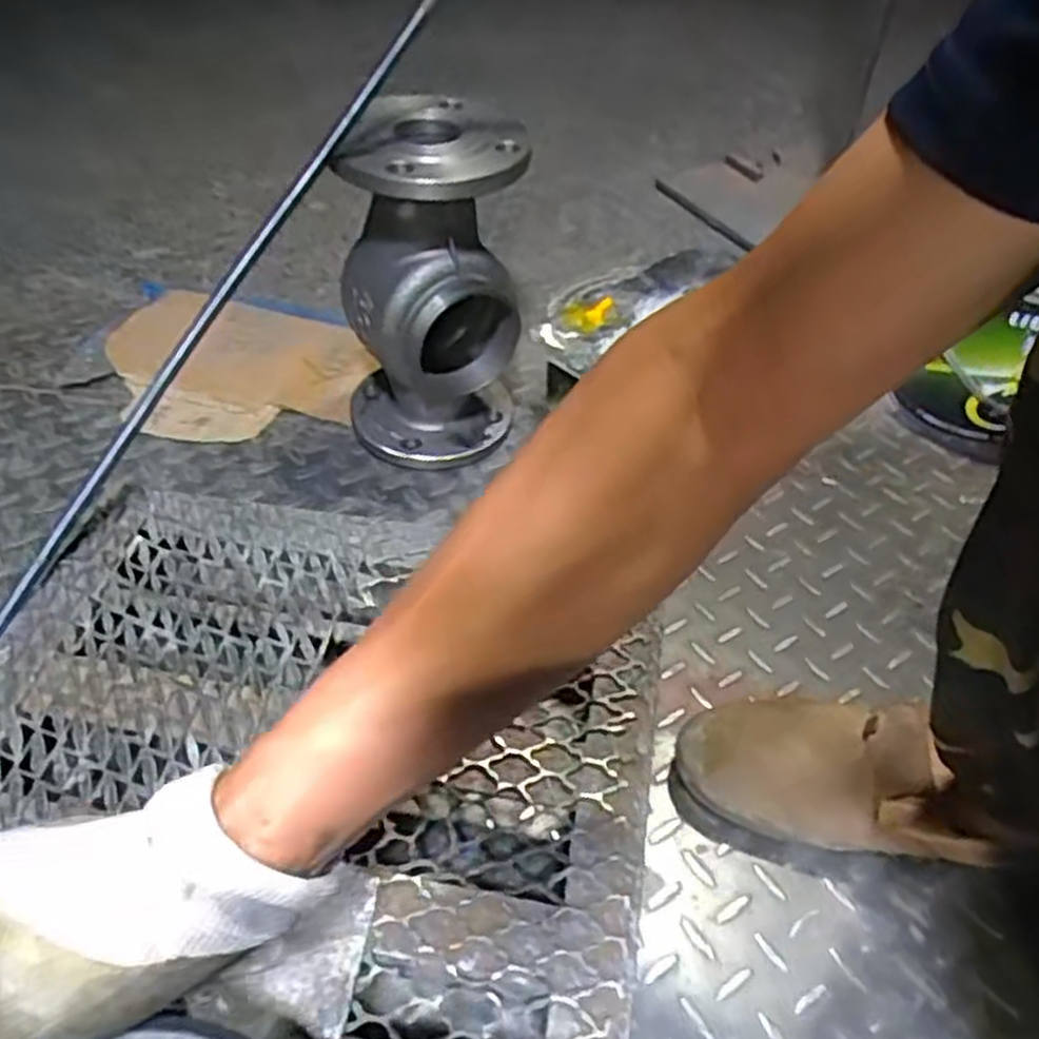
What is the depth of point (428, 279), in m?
0.660
